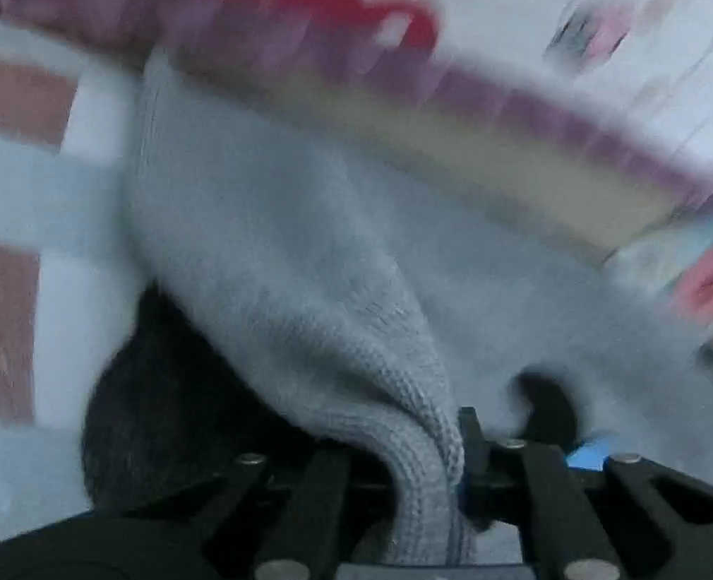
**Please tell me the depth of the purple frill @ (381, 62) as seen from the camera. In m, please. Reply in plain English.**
0.36m from the camera.

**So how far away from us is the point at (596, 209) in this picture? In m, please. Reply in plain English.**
Depth: 0.59m.

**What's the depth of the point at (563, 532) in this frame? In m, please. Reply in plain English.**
Around 0.07m.

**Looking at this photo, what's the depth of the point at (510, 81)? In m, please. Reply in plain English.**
Approximately 0.40m.

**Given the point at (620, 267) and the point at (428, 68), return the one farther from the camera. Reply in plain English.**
The point at (620, 267), it's more distant.

